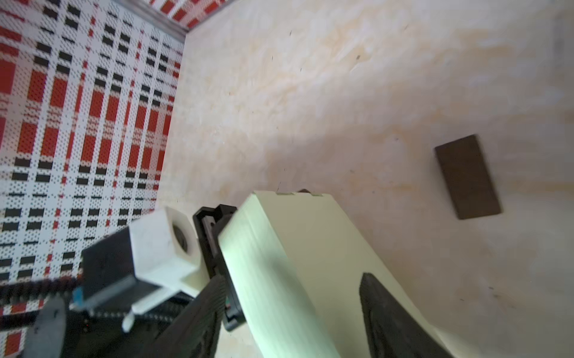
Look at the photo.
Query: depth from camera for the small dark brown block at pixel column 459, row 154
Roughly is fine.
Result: About 7 inches from the camera.
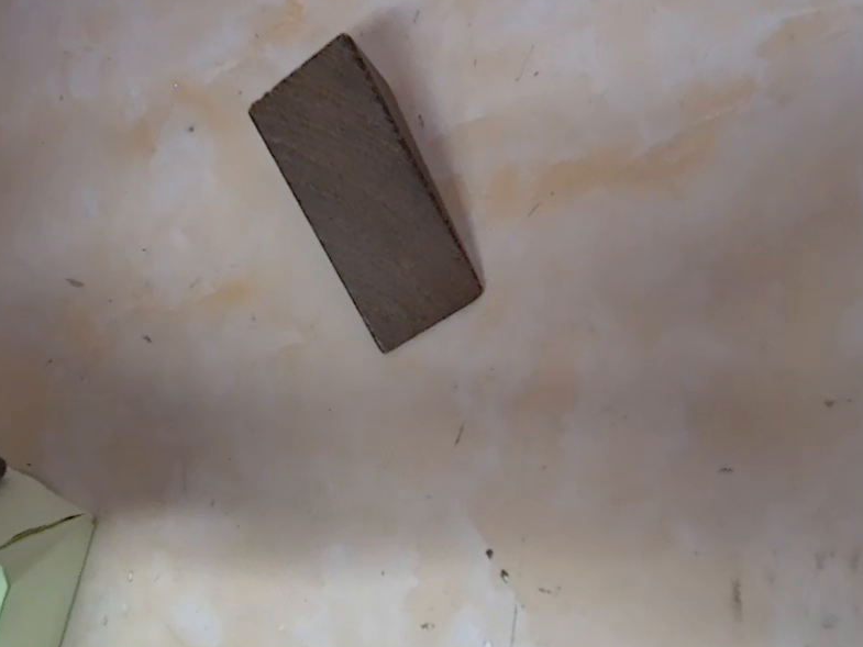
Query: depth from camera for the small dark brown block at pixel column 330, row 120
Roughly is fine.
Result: About 7 inches from the camera.
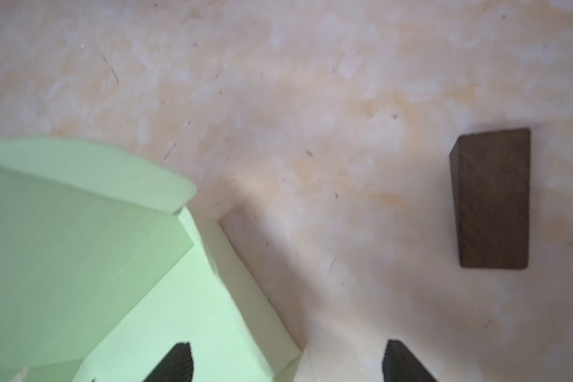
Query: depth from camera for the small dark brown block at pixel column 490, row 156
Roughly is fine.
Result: About 5 inches from the camera.
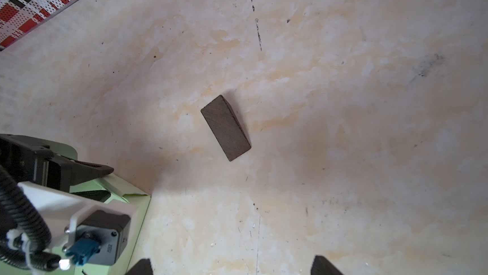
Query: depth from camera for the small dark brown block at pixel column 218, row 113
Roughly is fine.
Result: About 8 inches from the camera.
